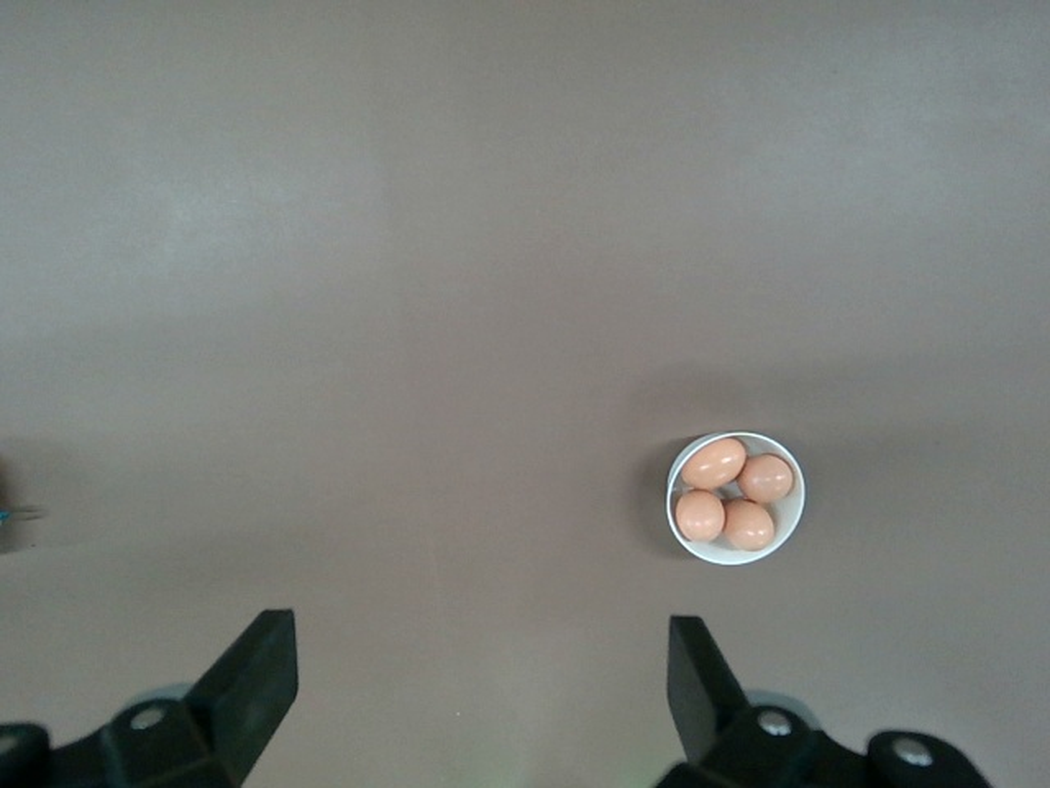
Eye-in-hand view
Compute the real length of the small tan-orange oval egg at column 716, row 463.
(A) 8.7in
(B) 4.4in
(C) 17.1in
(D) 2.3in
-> (D)
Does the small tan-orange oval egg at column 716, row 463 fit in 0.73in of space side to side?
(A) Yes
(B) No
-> (B)
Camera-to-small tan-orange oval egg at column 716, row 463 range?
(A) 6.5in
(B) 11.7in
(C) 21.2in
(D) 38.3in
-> (C)
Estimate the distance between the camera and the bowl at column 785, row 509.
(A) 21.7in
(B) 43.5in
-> (A)
